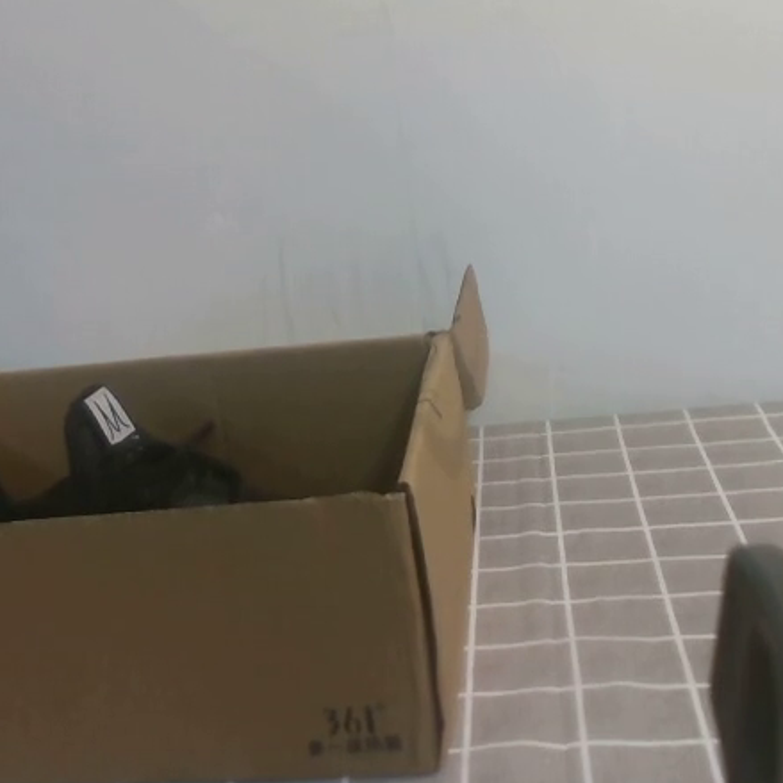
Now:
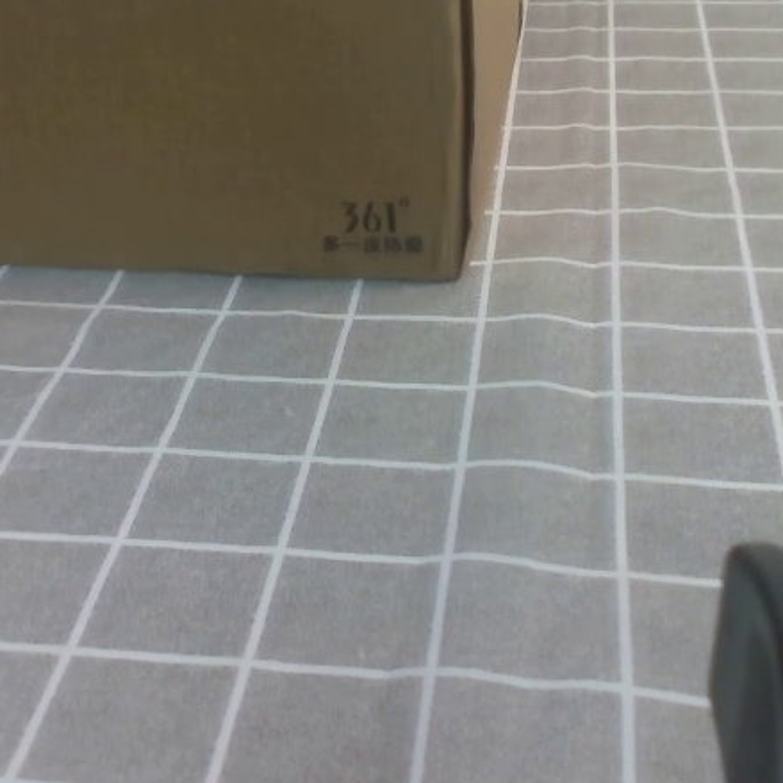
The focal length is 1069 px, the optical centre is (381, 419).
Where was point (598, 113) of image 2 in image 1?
[553, 587]
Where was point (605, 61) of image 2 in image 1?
[554, 536]
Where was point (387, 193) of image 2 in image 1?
[364, 701]
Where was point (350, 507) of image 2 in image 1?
out of view
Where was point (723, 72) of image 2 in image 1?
[659, 539]
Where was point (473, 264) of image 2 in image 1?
[451, 752]
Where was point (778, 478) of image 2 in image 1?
out of view
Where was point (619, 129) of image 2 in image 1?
[573, 602]
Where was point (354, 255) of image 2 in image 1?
[338, 756]
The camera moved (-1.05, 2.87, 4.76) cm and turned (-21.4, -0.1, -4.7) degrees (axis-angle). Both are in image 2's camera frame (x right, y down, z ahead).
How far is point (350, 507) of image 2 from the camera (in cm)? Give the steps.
Match in image 1: out of view, so can't triangulate
Depth by eye: about 31.7 cm
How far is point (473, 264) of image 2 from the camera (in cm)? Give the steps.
Match in image 1: (451, 752)
Lens distortion: small
Without the rotation = (451, 752) rotated by (21.4, 0.1, 4.7) degrees = (440, 347)
Disparity in y = 347 - 264 = 83 px
Pixels from centre = 347 - 419 = -72 px
Depth = (focal length * move down - pixels from centre * move ahead) / disparity = (1069 * 2.87 - (-72) * 4.76) / 83 = (3068.03 - (-342.72)) / 83 = 3410.75 / 83 = 41.1 cm
